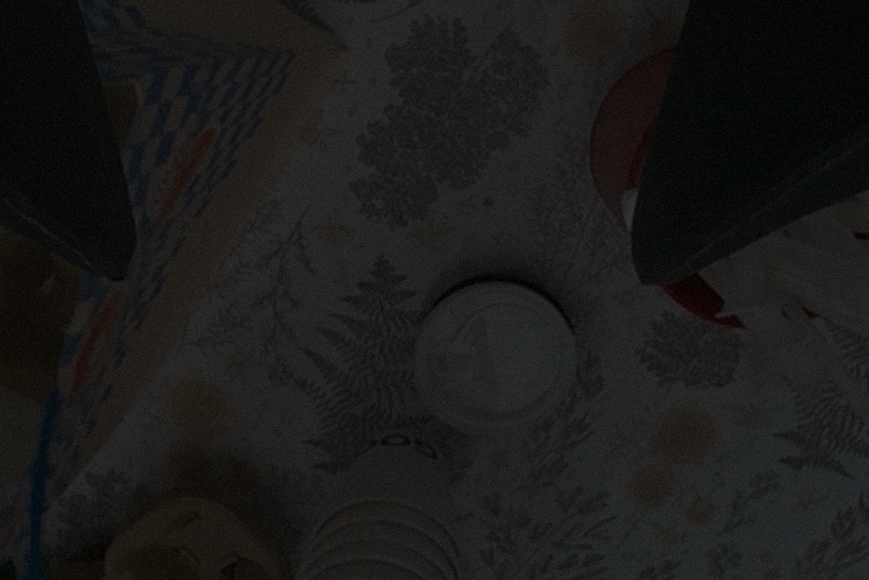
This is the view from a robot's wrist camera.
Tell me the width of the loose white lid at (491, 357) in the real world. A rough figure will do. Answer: 9 cm
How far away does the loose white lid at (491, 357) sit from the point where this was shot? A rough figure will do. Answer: 51 cm
